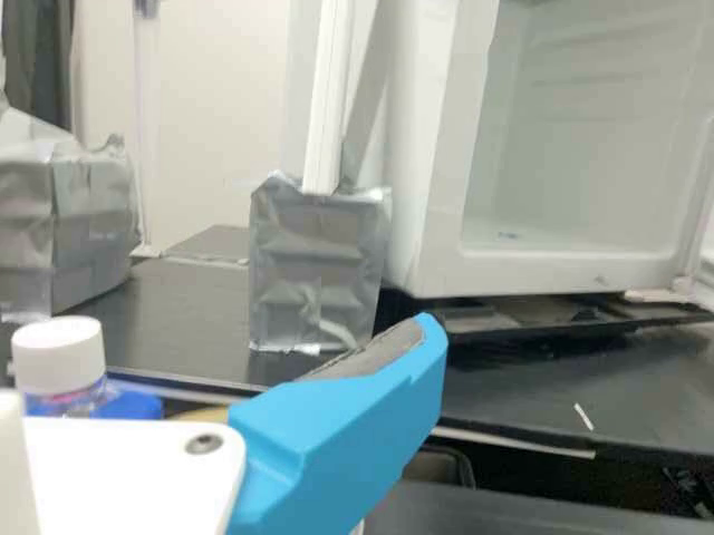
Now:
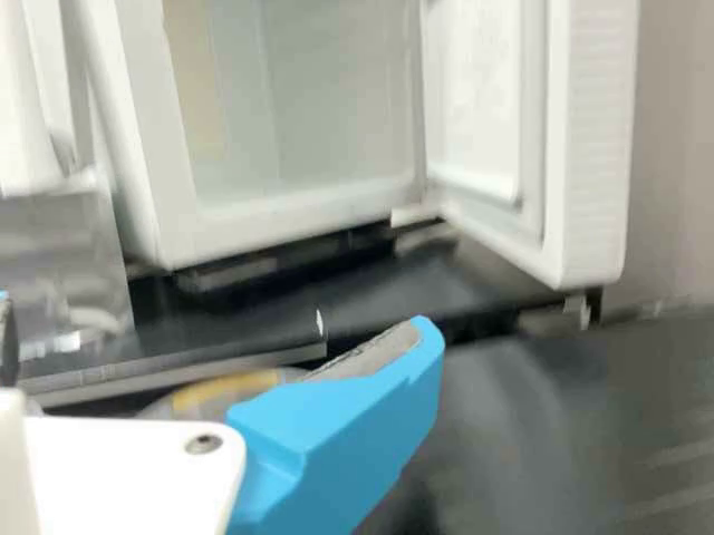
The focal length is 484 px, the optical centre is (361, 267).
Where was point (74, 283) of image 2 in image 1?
[331, 291]
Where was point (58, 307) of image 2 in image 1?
[312, 310]
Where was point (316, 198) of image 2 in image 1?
[568, 256]
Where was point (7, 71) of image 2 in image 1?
[335, 74]
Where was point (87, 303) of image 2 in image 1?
[336, 314]
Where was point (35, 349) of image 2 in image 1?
[279, 345]
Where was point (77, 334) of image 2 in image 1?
[318, 341]
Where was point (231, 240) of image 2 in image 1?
[478, 282]
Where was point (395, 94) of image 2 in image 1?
[676, 156]
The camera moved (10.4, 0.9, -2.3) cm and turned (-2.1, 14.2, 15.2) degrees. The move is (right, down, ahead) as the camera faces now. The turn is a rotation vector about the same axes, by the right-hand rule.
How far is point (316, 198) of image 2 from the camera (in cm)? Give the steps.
Same point in image 1: (568, 256)
Lens distortion: small
Corrected for the turn = (568, 256) rotated by (2.1, -14.2, -15.2) degrees = (427, 204)
Shift in x = 427 - 316 = 111 px
Pixels from centre = 427 - 361 = 66 px
Depth = (focal length × move right - pixels from centre × move ahead) / shift = (484 × 10.4 - 66 × (-2.3)) / 111 = (5033.6 - (-151.8)) / 111 = 5185.4 / 111 = 46.7 cm
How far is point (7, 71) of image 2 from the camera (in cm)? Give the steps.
Same point in image 1: (335, 74)
Lens distortion: small
Corrected for the turn = (335, 74) rotated by (2.1, -14.2, -15.2) degrees = (153, 72)
Shift in x = 153 - 7 = 146 px
Pixels from centre = 153 - 361 = -208 px
Depth = (focal length × move right - pixels from centre × move ahead) / shift = (484 × 10.4 - (-208) × (-2.3)) / 146 = (5033.6 - 478.4) / 146 = 4555.2 / 146 = 31.2 cm
